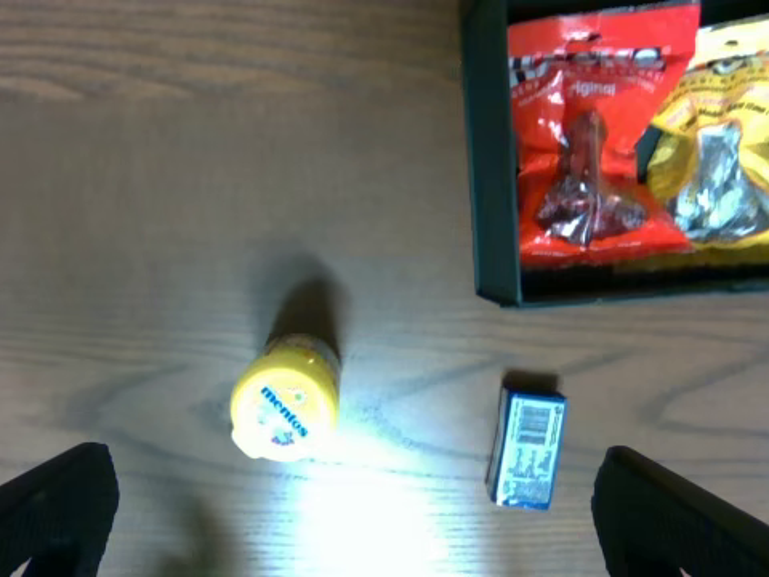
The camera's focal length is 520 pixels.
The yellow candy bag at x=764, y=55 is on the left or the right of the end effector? Hmm, right.
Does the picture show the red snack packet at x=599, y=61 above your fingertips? Yes.
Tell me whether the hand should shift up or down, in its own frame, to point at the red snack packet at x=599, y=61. It's up.
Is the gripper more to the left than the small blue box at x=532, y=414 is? yes
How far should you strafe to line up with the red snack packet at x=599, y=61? That's 14.1 centimeters right.
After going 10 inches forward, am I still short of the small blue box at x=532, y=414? no
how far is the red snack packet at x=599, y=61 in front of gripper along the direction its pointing Around 24.7 centimeters to go.
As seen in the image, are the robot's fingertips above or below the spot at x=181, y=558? In the image, the robot's fingertips are above the spot at x=181, y=558.
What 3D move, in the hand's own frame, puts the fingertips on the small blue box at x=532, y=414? The gripper should go 11.8 centimeters right, 14.8 centimeters down and 19.6 centimeters forward.
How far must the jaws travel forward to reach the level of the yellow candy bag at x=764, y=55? Roughly 24.6 centimeters ahead of the tips.
